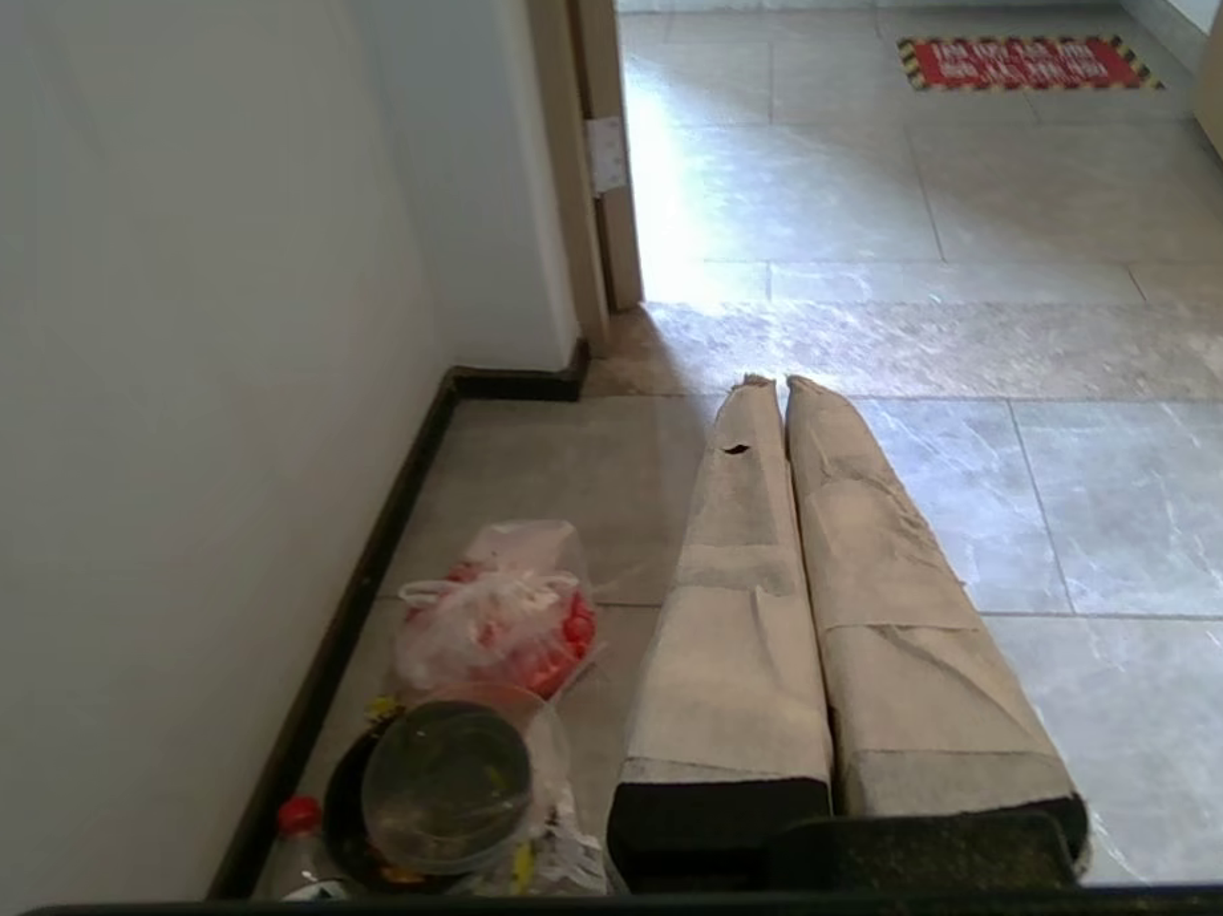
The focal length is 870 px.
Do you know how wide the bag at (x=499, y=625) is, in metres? I'd put it at 0.18 metres.
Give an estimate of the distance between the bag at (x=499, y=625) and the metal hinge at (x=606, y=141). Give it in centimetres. About 69 centimetres.
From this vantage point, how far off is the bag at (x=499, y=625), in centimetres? Maybe 82 centimetres.
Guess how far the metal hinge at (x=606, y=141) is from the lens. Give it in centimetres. 118 centimetres.
